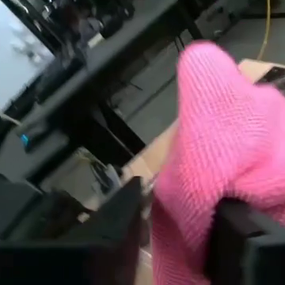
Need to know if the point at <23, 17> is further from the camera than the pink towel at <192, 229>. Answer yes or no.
yes
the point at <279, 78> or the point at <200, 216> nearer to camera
the point at <200, 216>
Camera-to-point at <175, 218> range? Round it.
~4 inches
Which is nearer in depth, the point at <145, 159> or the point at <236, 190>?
the point at <236, 190>
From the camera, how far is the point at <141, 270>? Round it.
~13 inches
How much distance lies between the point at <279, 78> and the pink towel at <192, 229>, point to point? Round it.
~13 inches
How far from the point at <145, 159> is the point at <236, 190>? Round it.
~15 inches
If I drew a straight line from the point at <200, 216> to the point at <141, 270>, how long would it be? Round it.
~11 inches
